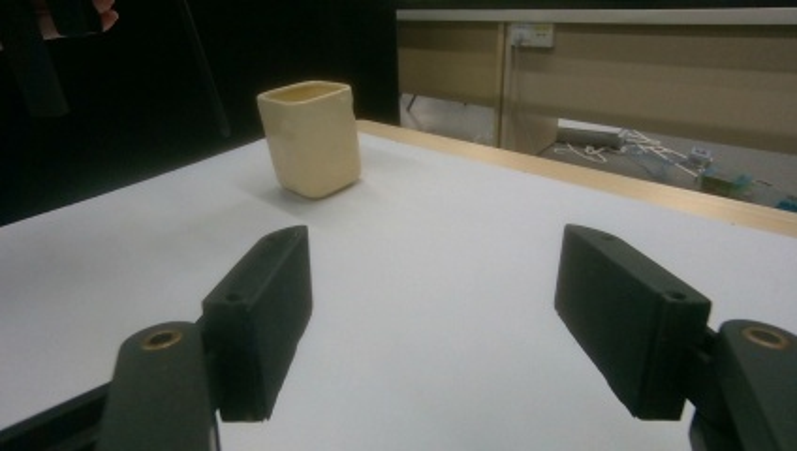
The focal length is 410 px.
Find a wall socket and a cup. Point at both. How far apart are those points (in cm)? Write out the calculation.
Wall socket: pixel (529, 34), depth ≈ 148.1 cm
Cup: pixel (305, 108), depth ≈ 39.3 cm
Gap across the image ≈ 81.4 cm
Depth gap = 148.1 - 39.3 = 108.8 cm
Straight-line distance = √(gap across the image² + depth gap²) = √(81.4² + 108.8²) = 135.9 cm
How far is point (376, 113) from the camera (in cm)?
128.6
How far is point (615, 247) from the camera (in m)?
0.088
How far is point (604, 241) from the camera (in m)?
0.091
